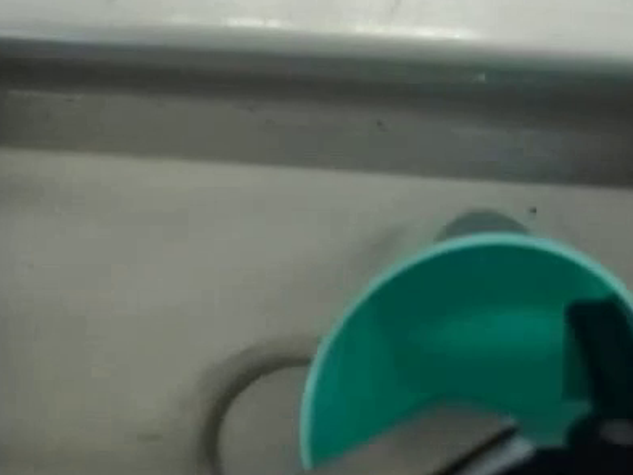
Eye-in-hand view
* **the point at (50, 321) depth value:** 24cm.
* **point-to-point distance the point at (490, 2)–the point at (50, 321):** 12cm.
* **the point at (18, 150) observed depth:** 24cm.
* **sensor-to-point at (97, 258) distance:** 24cm.
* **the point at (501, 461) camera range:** 11cm.
